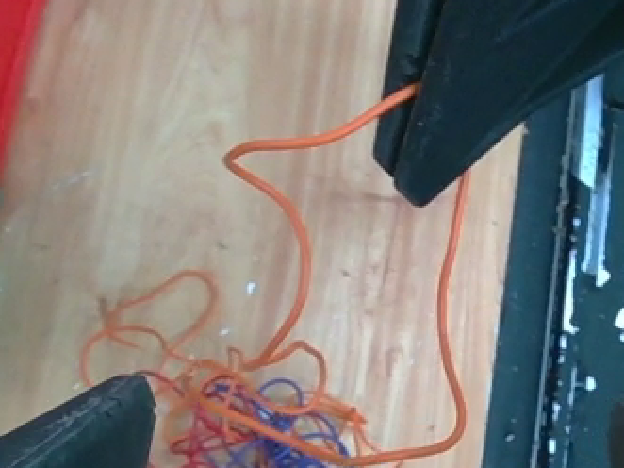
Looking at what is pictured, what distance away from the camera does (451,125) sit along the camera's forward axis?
149 mm

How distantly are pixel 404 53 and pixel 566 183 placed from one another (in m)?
0.352

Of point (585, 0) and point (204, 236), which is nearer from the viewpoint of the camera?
point (585, 0)

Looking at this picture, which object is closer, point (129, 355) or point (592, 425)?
point (129, 355)

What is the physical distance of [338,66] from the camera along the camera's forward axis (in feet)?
1.507

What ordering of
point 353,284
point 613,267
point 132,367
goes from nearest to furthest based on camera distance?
point 132,367, point 353,284, point 613,267

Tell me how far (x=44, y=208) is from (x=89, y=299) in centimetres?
5.0

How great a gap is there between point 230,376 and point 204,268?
0.184 feet

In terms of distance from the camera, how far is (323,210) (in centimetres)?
43.9

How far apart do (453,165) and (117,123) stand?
0.991 ft

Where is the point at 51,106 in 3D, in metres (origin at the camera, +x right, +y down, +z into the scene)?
(-0.129, -0.063, 0.425)

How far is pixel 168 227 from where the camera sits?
422mm

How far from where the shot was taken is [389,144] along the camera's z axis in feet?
0.516

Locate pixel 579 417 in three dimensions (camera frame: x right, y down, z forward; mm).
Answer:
(150, 103, 438)

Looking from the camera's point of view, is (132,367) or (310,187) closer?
(132,367)

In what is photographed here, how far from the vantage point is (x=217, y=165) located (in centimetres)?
43.4

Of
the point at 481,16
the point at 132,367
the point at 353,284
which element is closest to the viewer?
the point at 481,16

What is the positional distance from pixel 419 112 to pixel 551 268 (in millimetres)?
335

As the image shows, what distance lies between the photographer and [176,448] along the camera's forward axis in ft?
1.298

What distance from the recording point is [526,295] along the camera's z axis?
453mm

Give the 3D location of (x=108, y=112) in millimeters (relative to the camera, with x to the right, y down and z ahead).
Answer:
(-102, -61, 430)

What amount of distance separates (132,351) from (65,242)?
0.063 meters

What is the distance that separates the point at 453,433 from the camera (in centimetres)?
42.2
